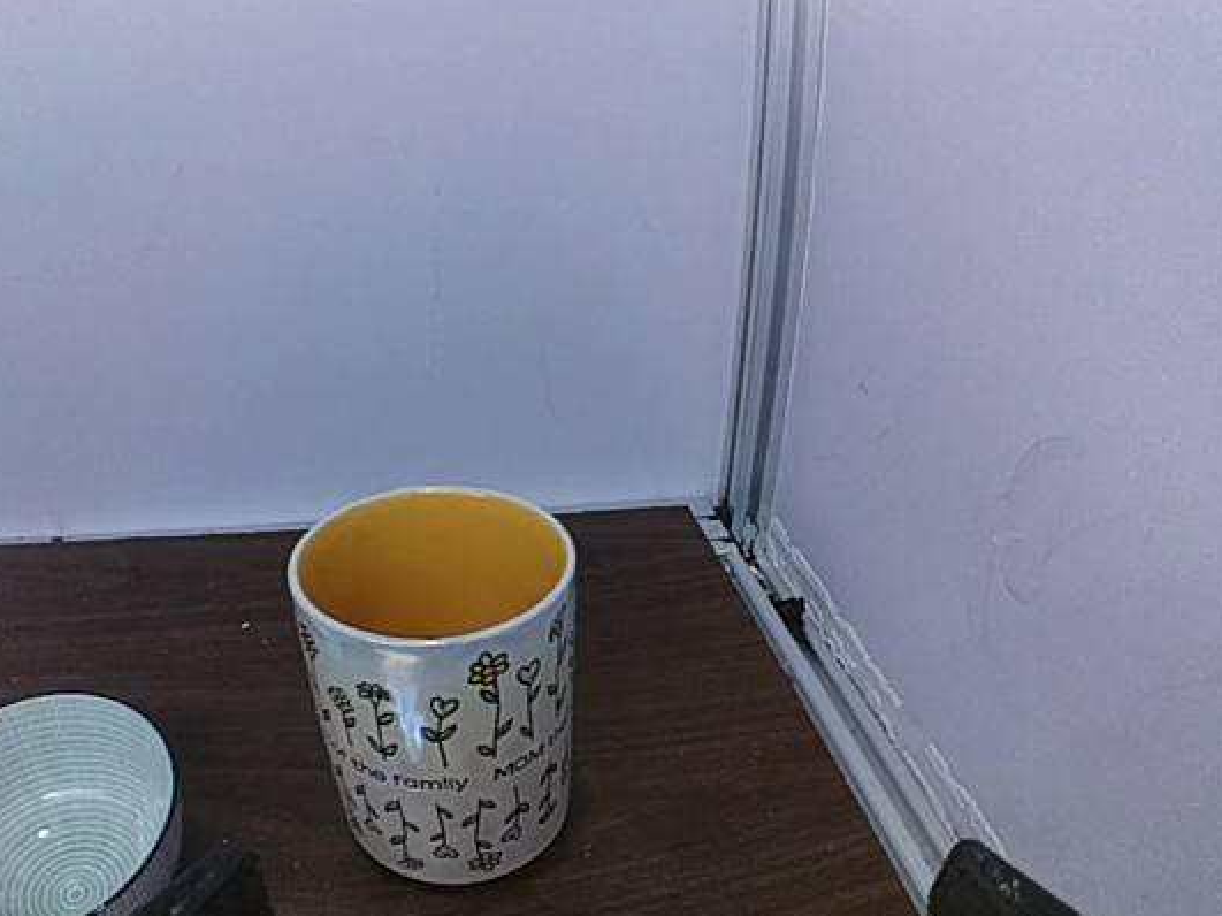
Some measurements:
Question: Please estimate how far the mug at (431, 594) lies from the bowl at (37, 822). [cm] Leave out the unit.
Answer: 18.3

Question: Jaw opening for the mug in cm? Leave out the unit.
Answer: 7.9

